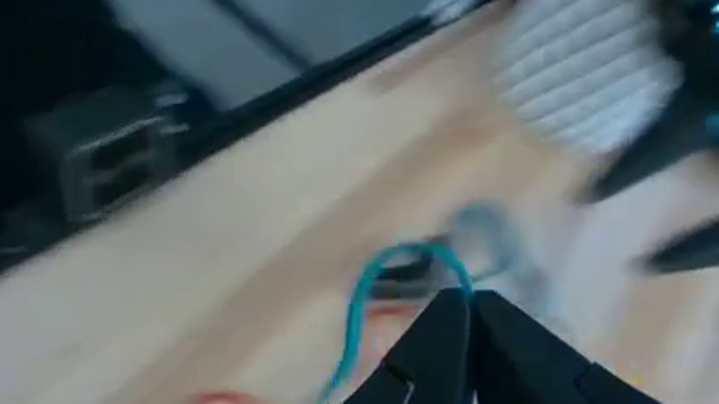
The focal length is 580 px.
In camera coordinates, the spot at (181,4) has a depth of 171 centimetres.
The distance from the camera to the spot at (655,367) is 33 centimetres.
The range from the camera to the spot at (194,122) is 33 centimetres.
